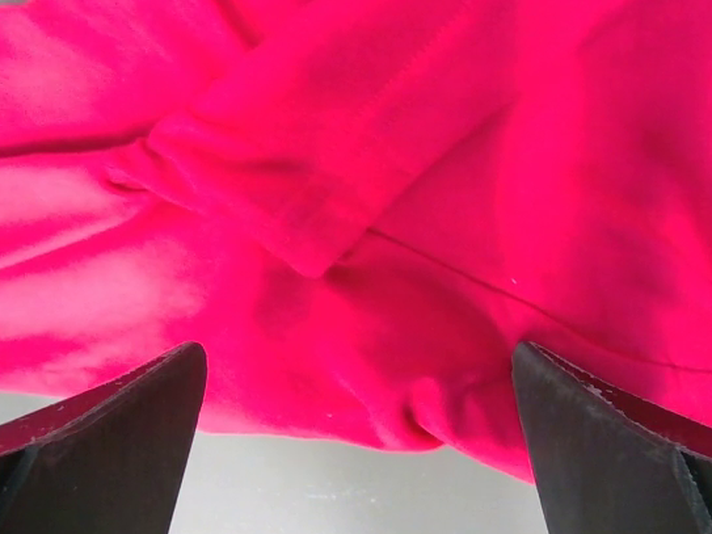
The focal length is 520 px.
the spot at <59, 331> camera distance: 200 mm.
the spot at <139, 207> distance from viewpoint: 161 mm.
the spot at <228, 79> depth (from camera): 133 mm.
